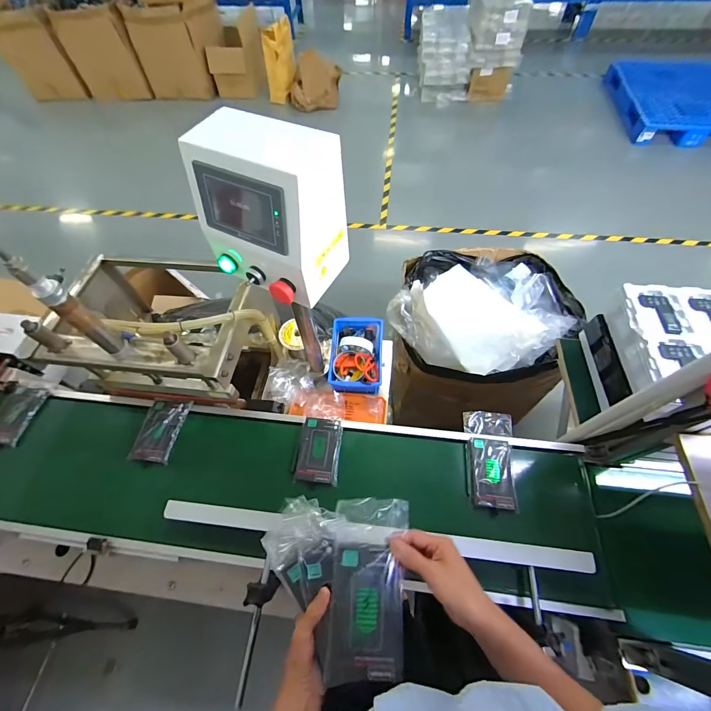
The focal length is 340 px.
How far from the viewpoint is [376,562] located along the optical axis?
0.428 m

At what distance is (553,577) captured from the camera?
0.680 m

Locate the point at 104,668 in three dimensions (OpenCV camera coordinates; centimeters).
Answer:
(-82.5, 102.9, 111.4)

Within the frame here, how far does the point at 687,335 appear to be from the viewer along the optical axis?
2.189 feet

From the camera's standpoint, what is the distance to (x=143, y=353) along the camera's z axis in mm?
634

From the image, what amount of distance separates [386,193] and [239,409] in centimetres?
201.7

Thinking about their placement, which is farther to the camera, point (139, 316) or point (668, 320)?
point (139, 316)

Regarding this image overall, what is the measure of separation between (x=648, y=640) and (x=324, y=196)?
939 millimetres

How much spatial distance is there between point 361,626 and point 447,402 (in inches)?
37.70

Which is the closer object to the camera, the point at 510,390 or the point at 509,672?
the point at 509,672

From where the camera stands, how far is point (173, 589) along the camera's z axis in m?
0.664

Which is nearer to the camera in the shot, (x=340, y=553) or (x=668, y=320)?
(x=340, y=553)

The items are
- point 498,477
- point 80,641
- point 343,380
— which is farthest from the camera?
point 80,641

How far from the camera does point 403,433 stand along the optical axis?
0.739 metres

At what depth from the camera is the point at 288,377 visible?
86.9 centimetres

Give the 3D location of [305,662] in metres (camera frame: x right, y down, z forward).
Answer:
(-0.059, 0.364, 0.401)

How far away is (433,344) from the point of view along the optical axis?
109.7 centimetres

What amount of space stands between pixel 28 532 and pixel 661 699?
1153 mm

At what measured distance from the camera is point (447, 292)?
1103mm

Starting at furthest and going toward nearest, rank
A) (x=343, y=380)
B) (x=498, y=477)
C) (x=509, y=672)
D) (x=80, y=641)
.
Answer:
(x=80, y=641) > (x=343, y=380) > (x=498, y=477) > (x=509, y=672)

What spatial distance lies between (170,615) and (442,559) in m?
1.327

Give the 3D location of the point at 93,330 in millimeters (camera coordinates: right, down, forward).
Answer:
(-435, -42, 563)

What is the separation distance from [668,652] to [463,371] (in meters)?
0.676
